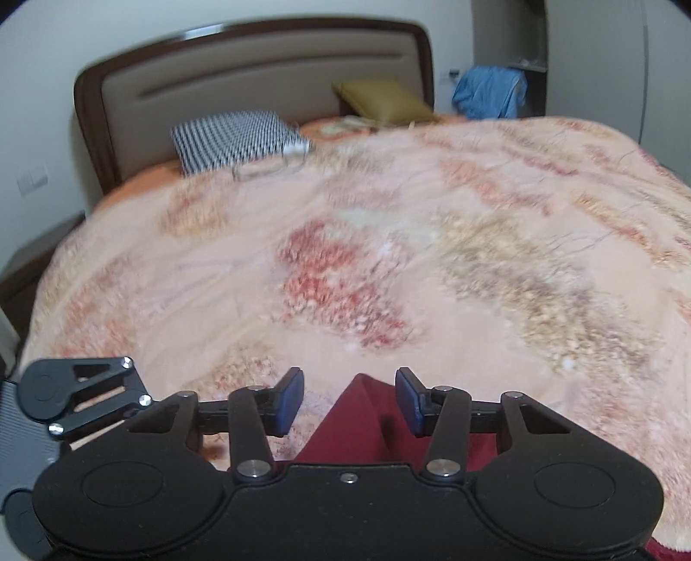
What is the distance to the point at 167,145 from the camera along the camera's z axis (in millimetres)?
1050

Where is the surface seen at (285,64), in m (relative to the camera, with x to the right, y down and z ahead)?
(-0.287, -1.040, 1.150)

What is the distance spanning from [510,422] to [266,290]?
1.013 feet

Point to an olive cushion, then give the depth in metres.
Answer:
(384, 101), 1.271 metres

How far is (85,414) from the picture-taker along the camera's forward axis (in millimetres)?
132

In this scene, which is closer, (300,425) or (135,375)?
(135,375)

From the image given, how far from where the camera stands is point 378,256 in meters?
0.374

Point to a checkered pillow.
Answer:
(237,138)

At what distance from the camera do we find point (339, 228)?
1.427 feet

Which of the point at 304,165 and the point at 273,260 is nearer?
the point at 273,260

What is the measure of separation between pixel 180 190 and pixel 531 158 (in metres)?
0.846

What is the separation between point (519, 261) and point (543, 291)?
0.058 metres

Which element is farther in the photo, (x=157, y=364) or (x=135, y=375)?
(x=157, y=364)

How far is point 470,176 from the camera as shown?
22.15 inches

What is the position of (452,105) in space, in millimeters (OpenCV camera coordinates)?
(763, -1425, 2011)

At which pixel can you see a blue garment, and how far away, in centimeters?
(488, 92), 180.0 centimeters

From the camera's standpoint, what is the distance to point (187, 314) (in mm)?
325

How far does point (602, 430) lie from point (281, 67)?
61.71 inches

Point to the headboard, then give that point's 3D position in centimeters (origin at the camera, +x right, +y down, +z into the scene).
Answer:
(258,86), at (-39.4, -90.9, 114.3)

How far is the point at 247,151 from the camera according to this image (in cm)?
82.9

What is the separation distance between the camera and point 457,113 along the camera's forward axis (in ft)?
6.606
